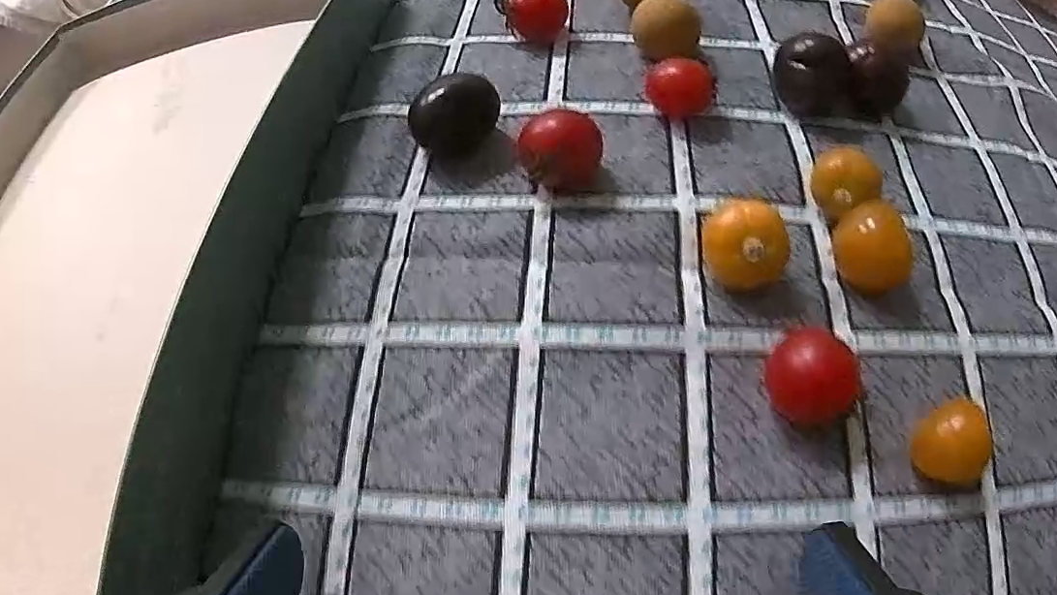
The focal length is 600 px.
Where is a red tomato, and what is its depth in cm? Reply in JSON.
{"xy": [559, 147], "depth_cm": 15.2}
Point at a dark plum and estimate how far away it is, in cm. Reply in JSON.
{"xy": [454, 113], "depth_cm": 16.0}
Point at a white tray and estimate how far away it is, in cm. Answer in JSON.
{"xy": [56, 292], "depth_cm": 16.2}
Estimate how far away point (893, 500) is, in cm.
12.0
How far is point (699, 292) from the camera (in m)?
0.147
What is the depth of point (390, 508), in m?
0.128
